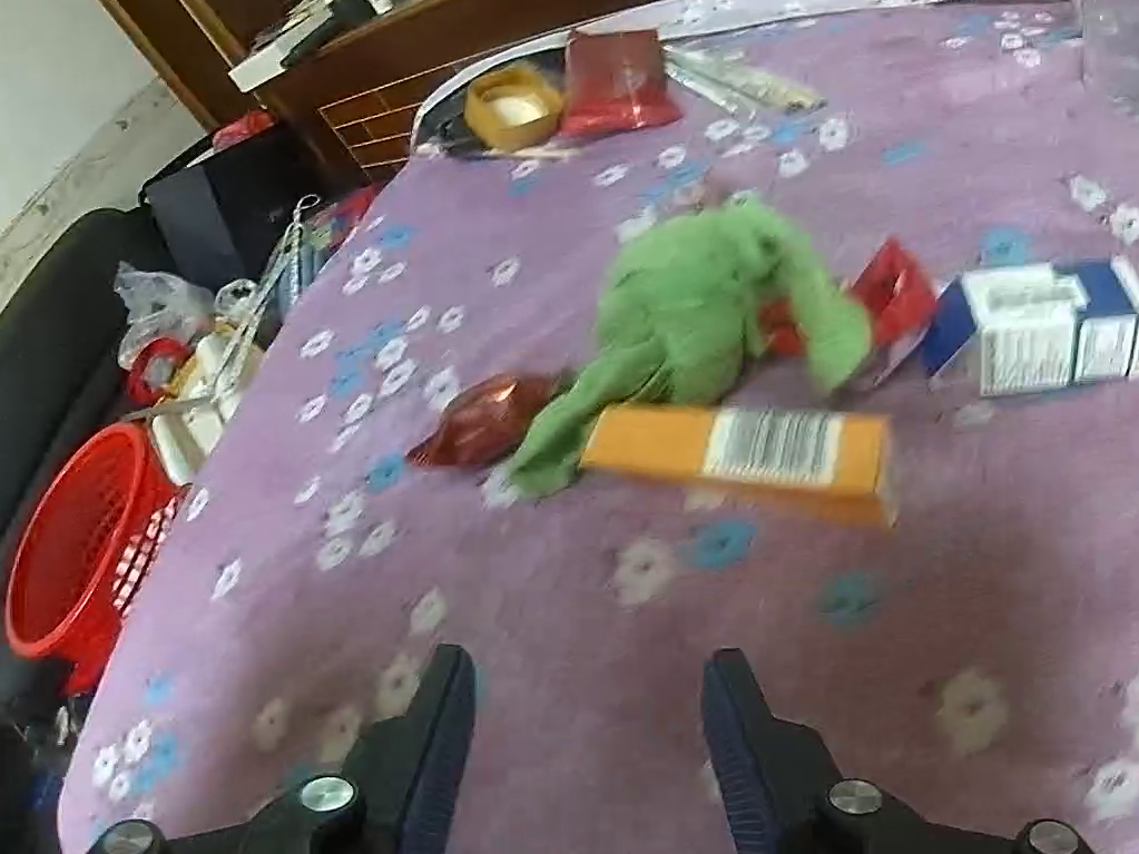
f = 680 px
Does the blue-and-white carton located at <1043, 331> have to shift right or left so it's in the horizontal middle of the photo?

left

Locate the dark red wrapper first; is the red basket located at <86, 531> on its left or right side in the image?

left

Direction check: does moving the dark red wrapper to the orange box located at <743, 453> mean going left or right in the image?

right

